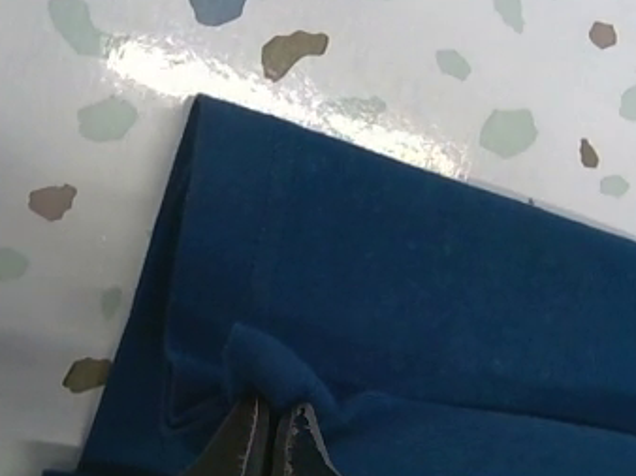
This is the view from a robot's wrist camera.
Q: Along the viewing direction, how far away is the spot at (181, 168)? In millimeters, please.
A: 185 mm
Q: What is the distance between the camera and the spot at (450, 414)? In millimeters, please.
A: 219 mm
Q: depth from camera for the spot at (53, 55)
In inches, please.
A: 6.8 in
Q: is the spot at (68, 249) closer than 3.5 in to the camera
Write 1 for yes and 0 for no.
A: 0
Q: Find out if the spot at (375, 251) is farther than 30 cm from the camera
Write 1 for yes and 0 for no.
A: 0
